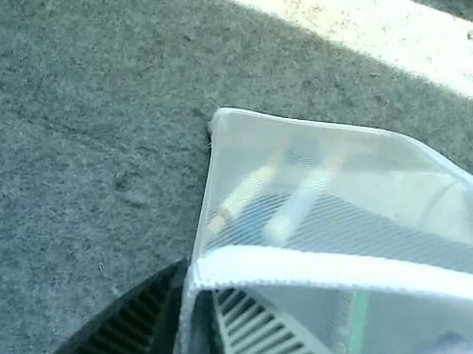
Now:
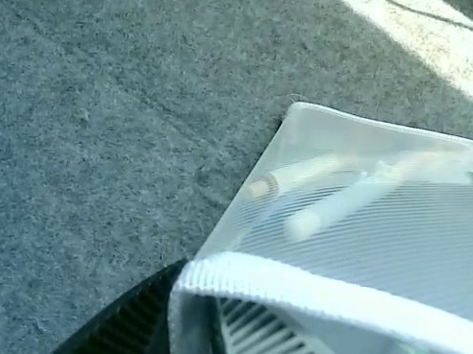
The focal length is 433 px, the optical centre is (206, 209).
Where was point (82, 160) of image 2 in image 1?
[2, 197]
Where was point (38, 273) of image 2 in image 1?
out of view
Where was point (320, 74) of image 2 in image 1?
[208, 59]
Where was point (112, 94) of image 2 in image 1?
[17, 128]
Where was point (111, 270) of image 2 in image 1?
[54, 292]
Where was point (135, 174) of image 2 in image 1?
[56, 196]
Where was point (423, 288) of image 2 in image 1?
[349, 231]
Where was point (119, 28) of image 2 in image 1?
[9, 66]
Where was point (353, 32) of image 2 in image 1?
[229, 13]
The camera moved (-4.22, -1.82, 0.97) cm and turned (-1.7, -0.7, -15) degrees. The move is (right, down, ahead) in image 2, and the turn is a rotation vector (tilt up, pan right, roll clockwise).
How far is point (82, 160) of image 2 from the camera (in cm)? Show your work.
Same point in image 1: (2, 197)
Lens distortion: small
Corrected for the turn = (2, 197) rotated by (1.7, 0.7, 15) degrees = (19, 133)
Disparity in x = 19 − 82 = -63 px
Pixels from centre = 19 − 206 = -187 px
Depth = (focal length × move right − pixels from centre × move ahead) ÷ disparity = (433 × (-4.22) − (-187) × 0.97) ÷ (-63) = (-1827.26 − (-181.39)) ÷ (-63) = -1645.87 ÷ (-63) = 26.1 cm
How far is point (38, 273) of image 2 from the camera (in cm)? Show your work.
Same point in image 1: out of view, so can't triangulate
Depth by eye ≈ 25.8 cm
